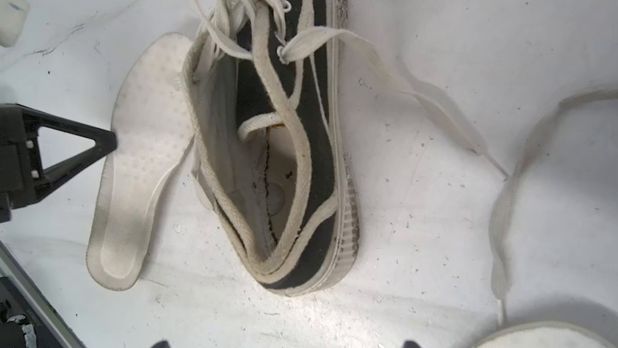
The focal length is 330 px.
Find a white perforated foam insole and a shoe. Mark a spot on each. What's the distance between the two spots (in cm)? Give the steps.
White perforated foam insole: at (150, 123), depth ≈ 30.3 cm
Shoe: at (260, 72), depth ≈ 15.1 cm
Difference in the image plane ≈ 11.3 cm
Depth difference = 30.3 - 15.1 = 15.2 cm
Straight-line distance = √(difference in the image plane² + depth difference²) = √(11.3² + 15.2²) = 18.9 cm
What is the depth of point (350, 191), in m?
0.207
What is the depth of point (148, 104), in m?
0.303
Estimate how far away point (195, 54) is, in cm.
18.4
